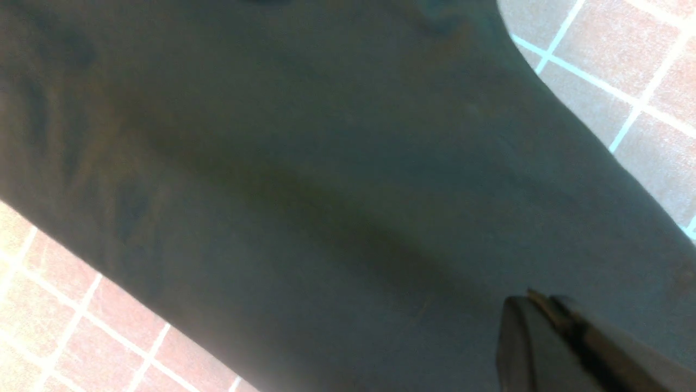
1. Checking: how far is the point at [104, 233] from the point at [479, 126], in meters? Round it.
0.20 m
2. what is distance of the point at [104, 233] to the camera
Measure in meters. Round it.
0.26 m
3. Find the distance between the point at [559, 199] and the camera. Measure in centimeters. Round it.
23 cm
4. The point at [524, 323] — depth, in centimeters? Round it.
10 cm
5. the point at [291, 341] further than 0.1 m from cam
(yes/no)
yes
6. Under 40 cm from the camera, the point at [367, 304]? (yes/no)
yes
